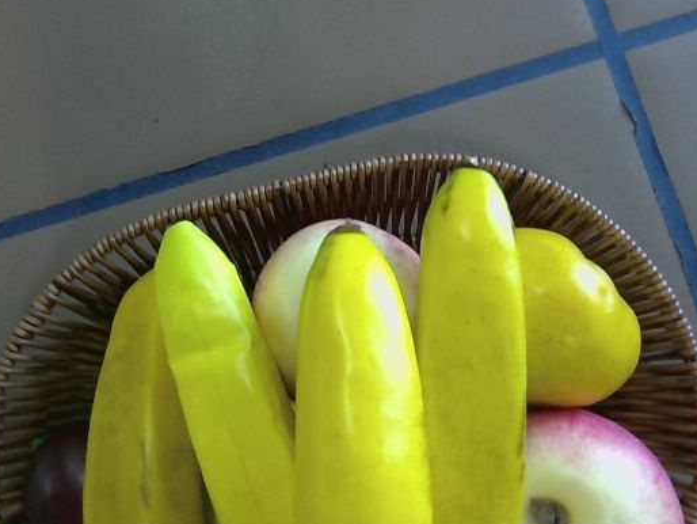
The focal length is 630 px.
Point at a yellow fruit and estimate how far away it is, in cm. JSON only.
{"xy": [582, 329], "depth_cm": 22.8}
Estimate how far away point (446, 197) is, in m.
0.223
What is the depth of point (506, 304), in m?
0.207
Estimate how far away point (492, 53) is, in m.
0.324
